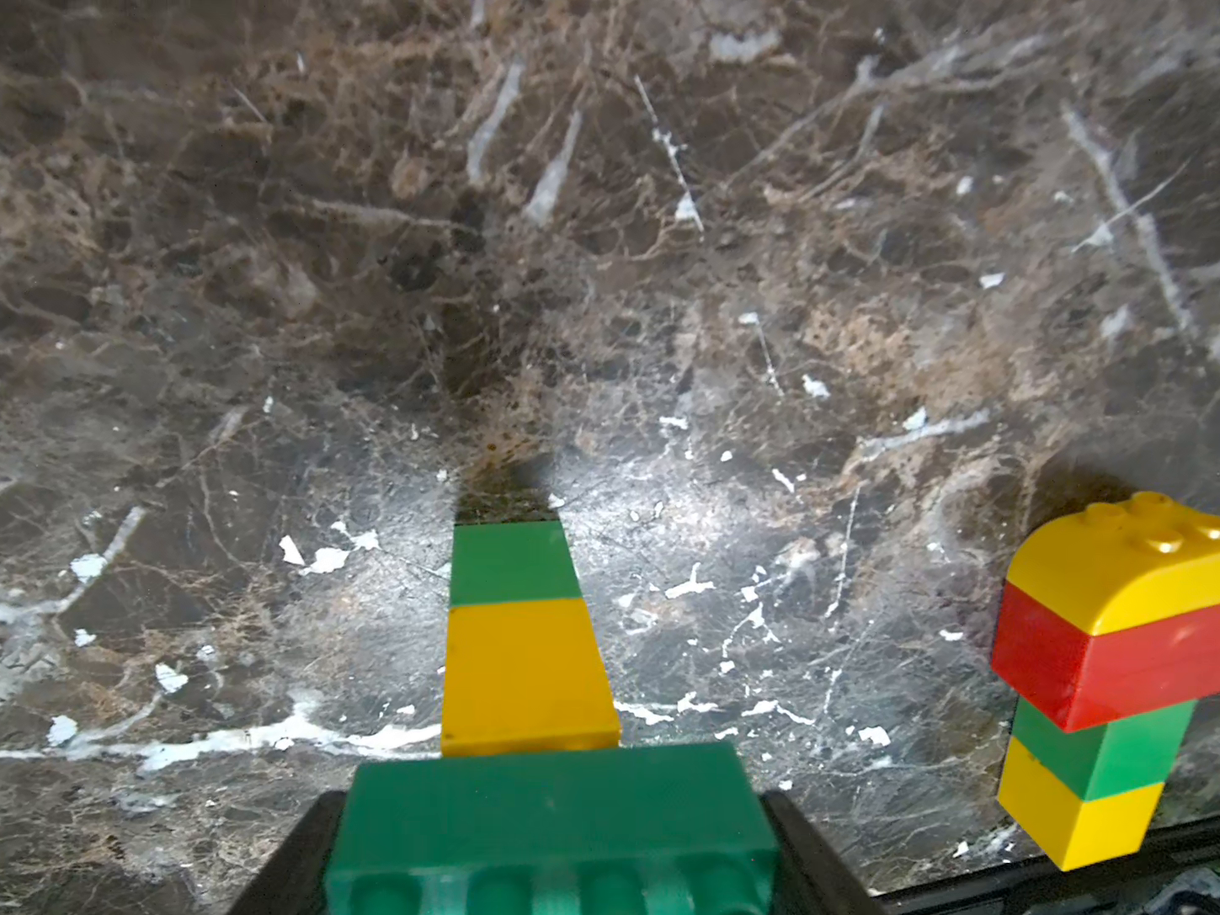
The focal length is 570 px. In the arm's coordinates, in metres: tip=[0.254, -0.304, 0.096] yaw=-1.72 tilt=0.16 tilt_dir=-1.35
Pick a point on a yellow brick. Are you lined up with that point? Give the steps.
Yellow brick: at (524, 676)
Going straight down, the gripper lands at: (547, 824)
Gap right in the picture ≈ 0.000 m
Gap up in the picture ≈ 0.009 m
Picture right, in the arm's axes = (cos(yaw), sin(yaw)) = (cos(-1.72), sin(-1.72)) = (-0.149, -0.989)
Picture up, in the arm's axes = (-sin(yaw), cos(yaw)) = (0.989, -0.149)
Move = gap right × picture right + gap up × picture up = 0.000 × (-0.149, -0.989) + 0.009 × (0.989, -0.149) = (0.009, -0.001) m
New position = tip + move = (0.254, -0.304) + (0.009, -0.001) = (0.263, -0.305) m
Distance to move = √(0.009² + (-0.001)²) = 0.009 m
Lined up (within 0.02 m)? 0.009 < 0.02, so yes
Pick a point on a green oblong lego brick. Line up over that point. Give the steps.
Green oblong lego brick: at (552, 864)
Going straight down, the gripper lands at: (547, 824)
Gap right in the picture ≈ -0.002 m
Gap up in the picture ≈ 0.011 m, after correcting for the viewing angle (in raw pixels, the point is below the landing spot)
Picture right, in the arm's axes = (cos(yaw), sin(yaw)) = (cos(-1.72), sin(-1.72)) = (-0.149, -0.989)
Picture up, in the arm's axes = (-sin(yaw), cos(yaw)) = (0.989, -0.149)
Move = gap right × picture right + gap up × picture up = -0.002 × (-0.149, -0.989) + 0.011 × (0.989, -0.149) = (0.011, 0.000) m
New position = tip + move = (0.254, -0.304) + (0.011, 0.000) = (0.265, -0.304) m
Distance to move = √(0.011² + 0.000²) = 0.011 m
Already lined up (within 0.02 m)? 0.011 < 0.02, so yes
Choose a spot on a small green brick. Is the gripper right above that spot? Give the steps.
Small green brick: at (510, 562)
Going straight down, the gripper lands at: (547, 824)
Gap right in the picture ≈ 0.000 m
Gap up in the picture ≈ 0.012 m
Picture right, in the arm's axes = (cos(yaw), sin(yaw)) = (cos(-1.72), sin(-1.72)) = (-0.149, -0.989)
Picture up, in the arm's axes = (-sin(yaw), cos(yaw)) = (0.989, -0.149)
Move = gap right × picture right + gap up × picture up = 0.000 × (-0.149, -0.989) + 0.012 × (0.989, -0.149) = (0.012, -0.002) m
New position = tip + move = (0.254, -0.304) + (0.012, -0.002) = (0.266, -0.306) m
Distance to move = √(0.012² + (-0.002)²) = 0.012 m
Lined up (within 0.02 m)? 0.012 < 0.02, so yes
